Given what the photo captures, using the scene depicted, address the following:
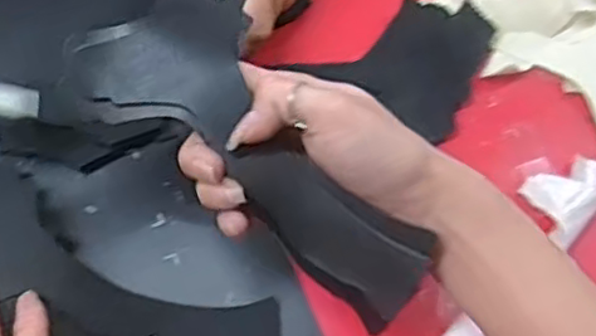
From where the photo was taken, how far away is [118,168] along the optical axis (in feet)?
1.485

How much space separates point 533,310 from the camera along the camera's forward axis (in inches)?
13.64

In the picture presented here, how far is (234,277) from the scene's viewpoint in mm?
423

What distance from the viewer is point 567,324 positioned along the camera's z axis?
34.2cm

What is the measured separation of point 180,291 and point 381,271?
4.63 inches

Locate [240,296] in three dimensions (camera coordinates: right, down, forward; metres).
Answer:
(-0.031, 0.069, 0.418)

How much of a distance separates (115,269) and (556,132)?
27.4 cm

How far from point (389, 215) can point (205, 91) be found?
10.2 cm

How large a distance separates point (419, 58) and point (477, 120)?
0.171 ft

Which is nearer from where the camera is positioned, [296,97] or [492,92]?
[296,97]

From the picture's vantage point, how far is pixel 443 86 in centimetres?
48.4

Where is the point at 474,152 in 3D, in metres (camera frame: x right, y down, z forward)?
(0.107, -0.009, 0.474)

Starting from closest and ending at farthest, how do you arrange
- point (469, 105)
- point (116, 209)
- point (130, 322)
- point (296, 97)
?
1. point (296, 97)
2. point (130, 322)
3. point (116, 209)
4. point (469, 105)

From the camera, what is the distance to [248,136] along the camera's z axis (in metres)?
0.346

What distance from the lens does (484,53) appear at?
492 millimetres

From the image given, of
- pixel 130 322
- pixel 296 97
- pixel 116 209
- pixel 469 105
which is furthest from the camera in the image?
pixel 469 105

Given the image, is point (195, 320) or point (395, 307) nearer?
point (395, 307)

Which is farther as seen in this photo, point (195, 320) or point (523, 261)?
point (195, 320)

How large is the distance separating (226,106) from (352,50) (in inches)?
6.05

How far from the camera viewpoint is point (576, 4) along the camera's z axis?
0.492 meters

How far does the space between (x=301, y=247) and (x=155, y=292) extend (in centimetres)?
9.7

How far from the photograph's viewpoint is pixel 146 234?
43.3 cm

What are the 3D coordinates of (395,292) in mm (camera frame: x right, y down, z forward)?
(45, 58, 363)
